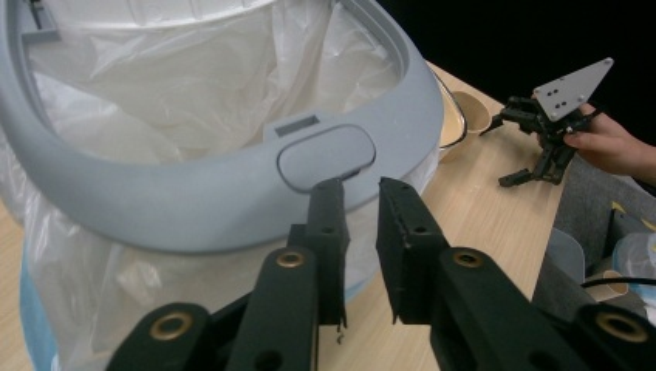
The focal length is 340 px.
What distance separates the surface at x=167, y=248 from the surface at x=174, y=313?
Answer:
33 mm.
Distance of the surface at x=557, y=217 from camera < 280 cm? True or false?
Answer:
True.
